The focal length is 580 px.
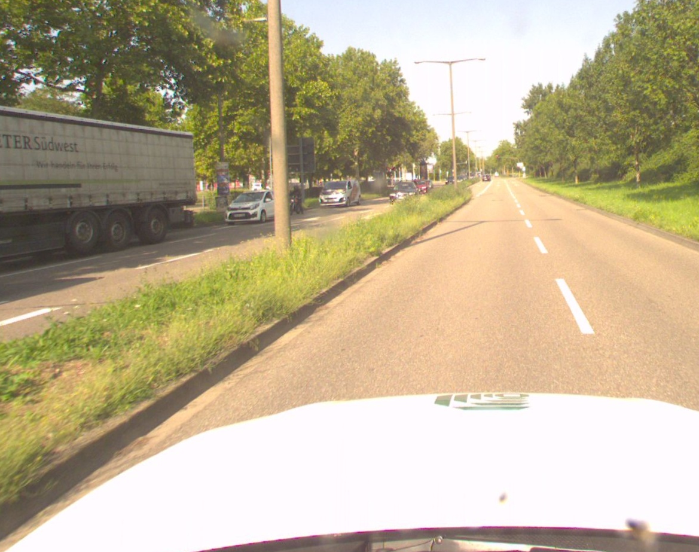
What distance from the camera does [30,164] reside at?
1446 cm

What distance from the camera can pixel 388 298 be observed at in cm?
764

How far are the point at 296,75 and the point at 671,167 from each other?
82.4 ft

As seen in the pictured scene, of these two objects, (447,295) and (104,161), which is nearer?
(447,295)

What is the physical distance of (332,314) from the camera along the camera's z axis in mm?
7134

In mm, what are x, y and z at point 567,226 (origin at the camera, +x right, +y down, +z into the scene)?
(6568, -1355, 16552)

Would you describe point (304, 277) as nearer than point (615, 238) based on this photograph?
Yes

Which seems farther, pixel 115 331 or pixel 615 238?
pixel 615 238

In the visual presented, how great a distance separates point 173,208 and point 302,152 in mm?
24705

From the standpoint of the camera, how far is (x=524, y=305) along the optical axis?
6.73 meters

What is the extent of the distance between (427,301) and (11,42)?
64.9ft

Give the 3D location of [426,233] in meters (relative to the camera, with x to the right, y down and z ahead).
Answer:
(2.21, -1.13, 16.10)

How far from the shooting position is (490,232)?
1589 centimetres

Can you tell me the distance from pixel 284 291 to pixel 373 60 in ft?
187

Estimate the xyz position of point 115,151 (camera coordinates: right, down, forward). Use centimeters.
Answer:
(-616, -346, 1722)

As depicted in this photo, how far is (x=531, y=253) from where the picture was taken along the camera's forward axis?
11.1m

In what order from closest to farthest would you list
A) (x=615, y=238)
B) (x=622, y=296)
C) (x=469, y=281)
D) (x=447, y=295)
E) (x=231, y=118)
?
(x=622, y=296) → (x=447, y=295) → (x=469, y=281) → (x=615, y=238) → (x=231, y=118)

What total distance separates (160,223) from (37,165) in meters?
5.10

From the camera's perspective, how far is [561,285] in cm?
773

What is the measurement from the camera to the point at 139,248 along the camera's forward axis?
1881cm

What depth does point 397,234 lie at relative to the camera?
12.9m

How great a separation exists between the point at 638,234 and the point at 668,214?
2.05 m

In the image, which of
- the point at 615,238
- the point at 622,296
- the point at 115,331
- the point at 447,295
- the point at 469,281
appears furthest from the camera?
the point at 615,238
